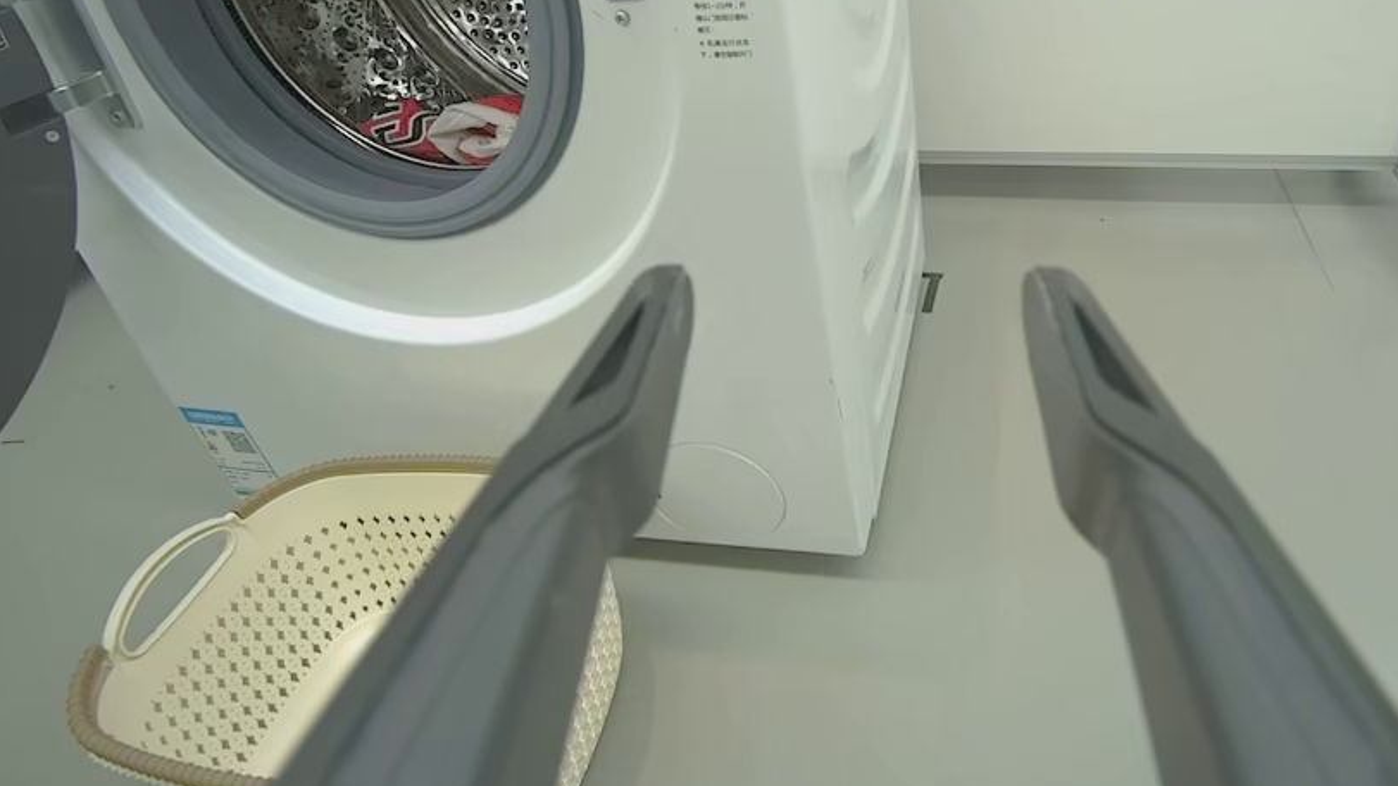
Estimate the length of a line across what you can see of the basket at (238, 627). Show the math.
Real span ≈ 23.2 cm
Endpoints: (133, 775), (357, 461)
Span in the image = √((357 − 133)² + (775 − 461)²) = 386 px
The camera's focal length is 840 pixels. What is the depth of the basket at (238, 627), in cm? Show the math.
Distance = focal length × real span / span in the image = 840 × 23.2 / 386 = 50.5 cm
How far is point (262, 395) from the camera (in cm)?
68.4
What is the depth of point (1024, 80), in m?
1.037
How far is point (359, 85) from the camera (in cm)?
64.4
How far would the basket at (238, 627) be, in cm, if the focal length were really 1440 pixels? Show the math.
Distance = focal length × real span / span in the image = 1440 × 23.2 / 386 = 86.5 cm
